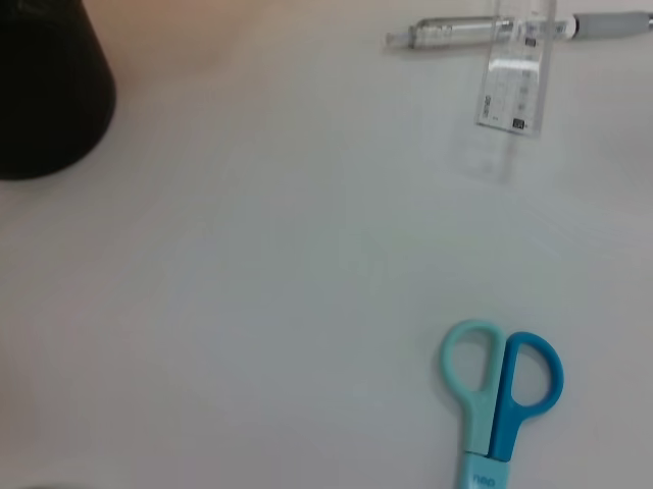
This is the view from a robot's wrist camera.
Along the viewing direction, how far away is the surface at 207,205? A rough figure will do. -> 28 cm
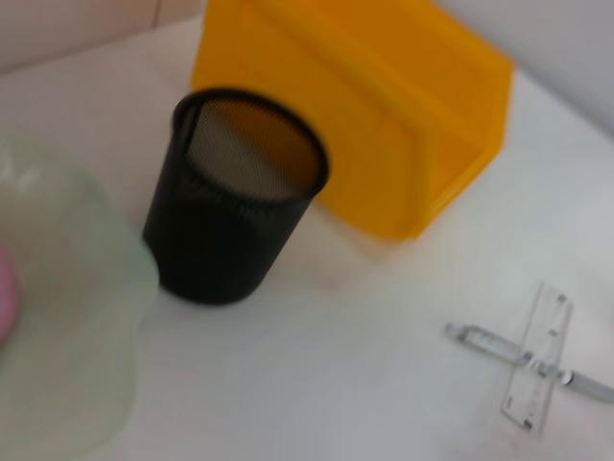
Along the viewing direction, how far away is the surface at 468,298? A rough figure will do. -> 43 cm
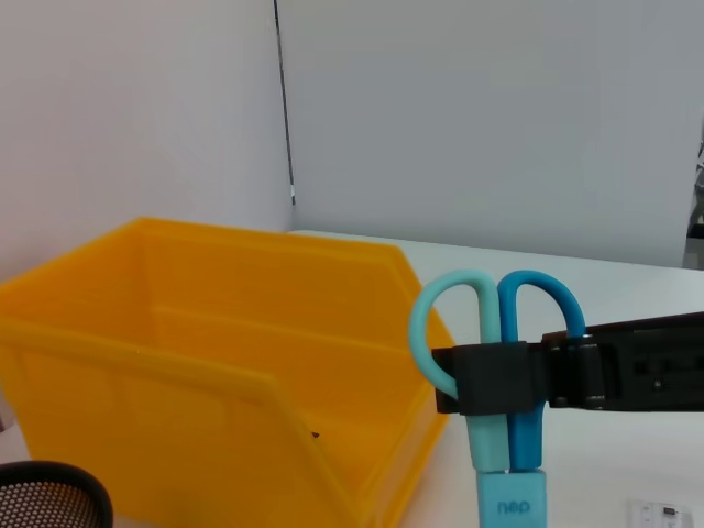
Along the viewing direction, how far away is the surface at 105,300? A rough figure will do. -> 41 cm
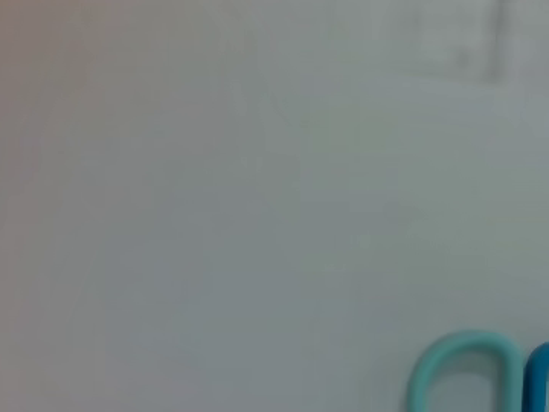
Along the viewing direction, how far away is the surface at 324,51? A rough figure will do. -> 25 cm
